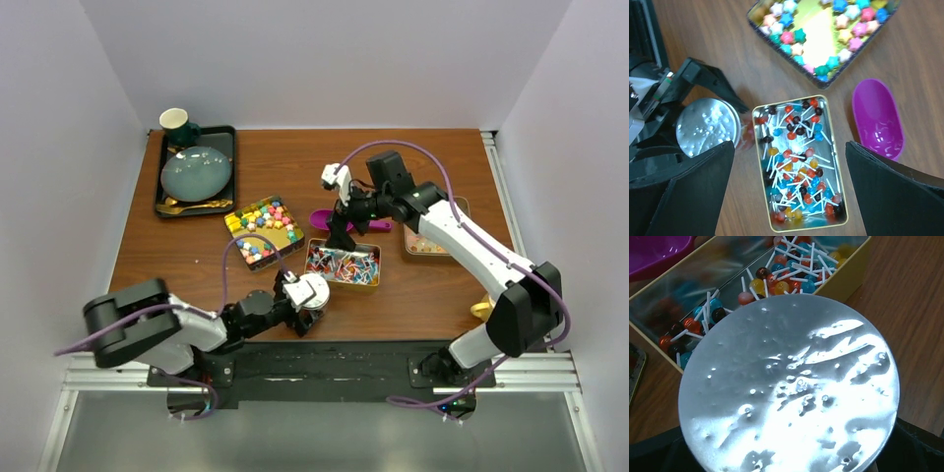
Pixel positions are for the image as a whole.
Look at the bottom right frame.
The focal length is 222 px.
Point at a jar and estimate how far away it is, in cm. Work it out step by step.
Position in the image: (788, 401)
Edge pixels: (678, 398), (899, 398)
Size in pixels = 899 - 678 = 221 px
Physical size ~ 7.9 cm
Depth = focal length * physical size / size in pixels = 222 * 7.9 / 221 = 7.9 cm
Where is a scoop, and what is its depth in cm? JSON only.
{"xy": [652, 250], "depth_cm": 23.7}
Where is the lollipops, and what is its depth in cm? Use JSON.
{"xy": [782, 278], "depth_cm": 22.0}
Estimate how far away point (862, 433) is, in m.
0.07
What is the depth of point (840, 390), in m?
0.08
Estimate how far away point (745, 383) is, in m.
0.08
